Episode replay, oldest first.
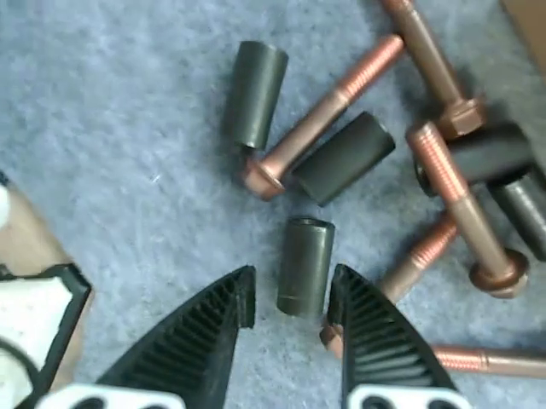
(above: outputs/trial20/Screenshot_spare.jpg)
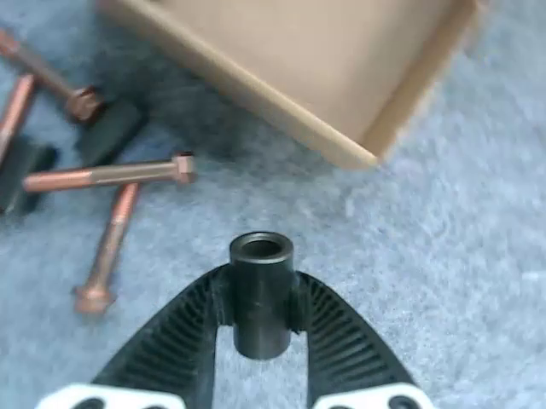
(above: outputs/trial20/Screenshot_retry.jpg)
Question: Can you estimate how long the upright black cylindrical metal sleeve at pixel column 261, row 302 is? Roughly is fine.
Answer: around 40 millimetres

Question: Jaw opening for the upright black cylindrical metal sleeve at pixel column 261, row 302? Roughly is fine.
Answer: around 17 millimetres

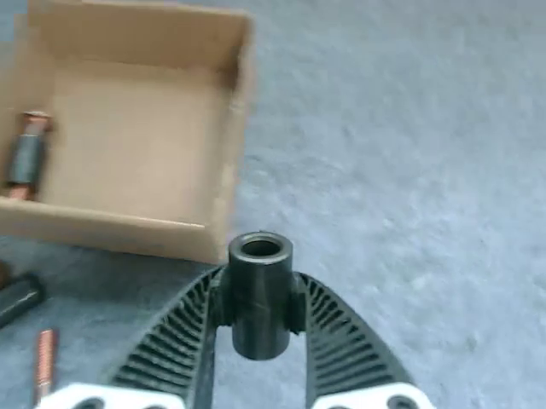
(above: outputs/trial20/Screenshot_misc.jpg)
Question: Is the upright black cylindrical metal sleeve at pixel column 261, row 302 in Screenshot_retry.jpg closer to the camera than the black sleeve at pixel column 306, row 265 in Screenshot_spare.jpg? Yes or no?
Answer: yes

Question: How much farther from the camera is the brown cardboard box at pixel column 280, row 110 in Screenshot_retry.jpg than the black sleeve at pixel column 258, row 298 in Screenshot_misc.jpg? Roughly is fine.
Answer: 38 millimetres

